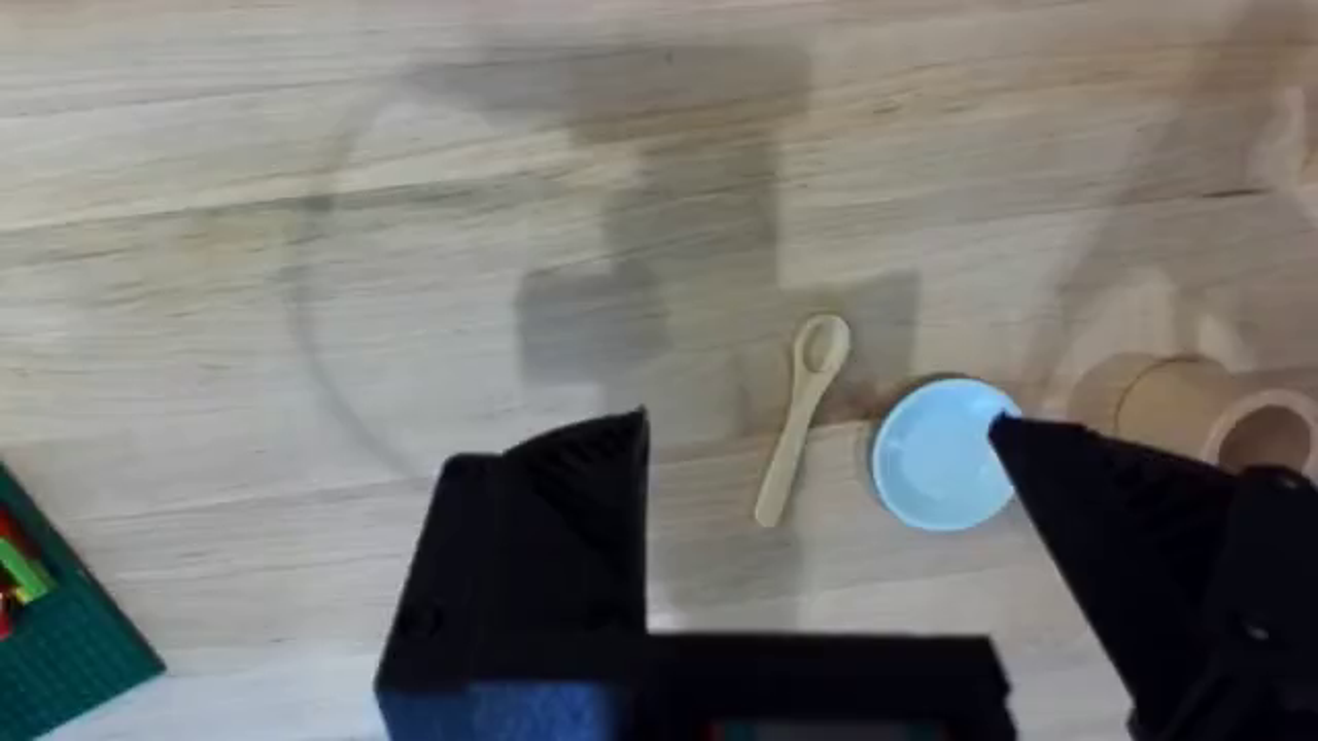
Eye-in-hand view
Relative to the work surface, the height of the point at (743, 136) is 0.000 m.
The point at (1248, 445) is 0.029 m above the work surface.
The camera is 0.351 m above the work surface.
